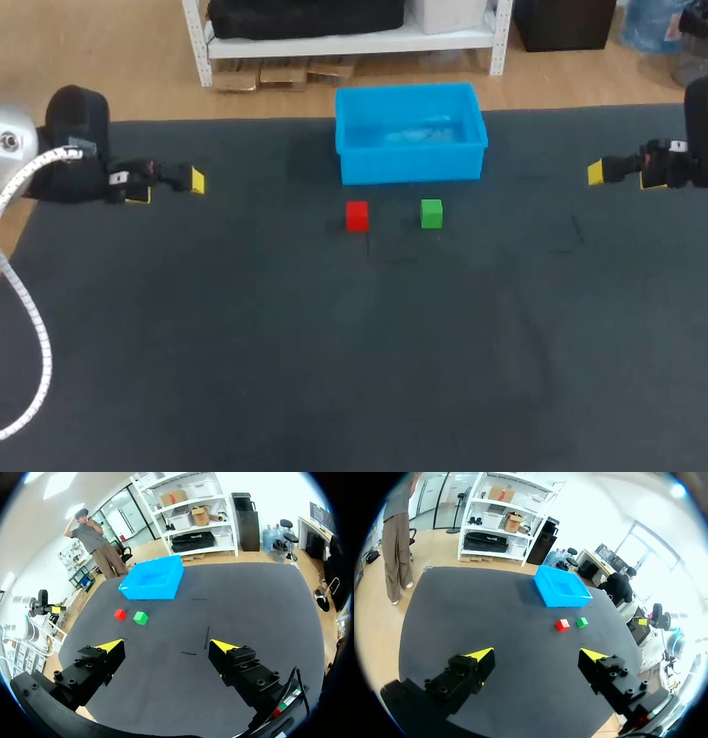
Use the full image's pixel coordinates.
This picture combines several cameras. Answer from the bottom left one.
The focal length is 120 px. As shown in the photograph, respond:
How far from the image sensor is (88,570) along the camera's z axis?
344.2 centimetres

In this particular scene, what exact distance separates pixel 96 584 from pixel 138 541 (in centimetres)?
205.2

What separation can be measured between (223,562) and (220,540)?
332 millimetres

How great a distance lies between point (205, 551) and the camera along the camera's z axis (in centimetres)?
165.0

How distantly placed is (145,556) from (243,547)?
212.5 cm

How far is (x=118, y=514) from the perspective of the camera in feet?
9.454

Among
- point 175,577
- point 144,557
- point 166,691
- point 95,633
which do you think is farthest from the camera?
point 144,557

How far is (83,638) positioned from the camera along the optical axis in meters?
0.441

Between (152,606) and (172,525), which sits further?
(172,525)

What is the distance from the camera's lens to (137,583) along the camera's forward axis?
52.0cm

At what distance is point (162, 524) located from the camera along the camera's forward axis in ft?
9.244

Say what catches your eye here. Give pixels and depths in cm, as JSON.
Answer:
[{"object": "red cube", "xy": [120, 615], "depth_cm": 40.3}]

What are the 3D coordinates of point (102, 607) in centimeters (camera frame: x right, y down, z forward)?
(-36.5, 3.3, 54.7)

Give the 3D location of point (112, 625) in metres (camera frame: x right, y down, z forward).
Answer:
(-0.235, 0.098, 0.421)

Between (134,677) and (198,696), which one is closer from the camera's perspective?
(198,696)

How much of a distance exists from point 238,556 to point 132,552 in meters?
3.070

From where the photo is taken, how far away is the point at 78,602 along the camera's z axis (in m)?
2.401

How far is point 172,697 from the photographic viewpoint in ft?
0.627
